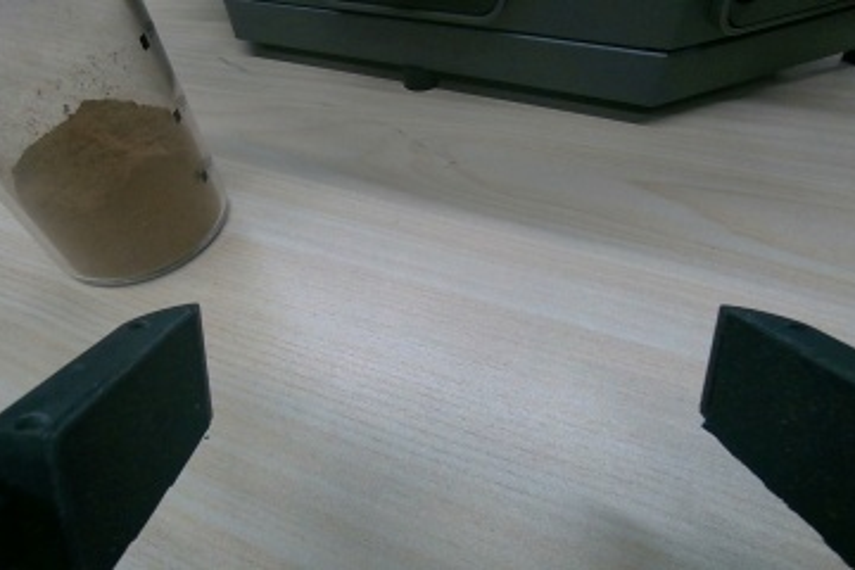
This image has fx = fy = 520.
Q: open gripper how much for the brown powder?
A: 6.6 cm
